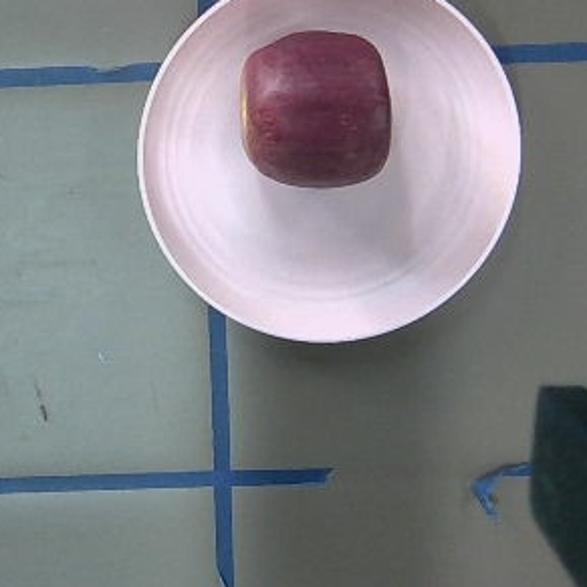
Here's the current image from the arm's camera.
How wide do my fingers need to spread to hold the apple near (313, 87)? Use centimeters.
About 6.8 cm
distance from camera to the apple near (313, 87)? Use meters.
About 0.429 m
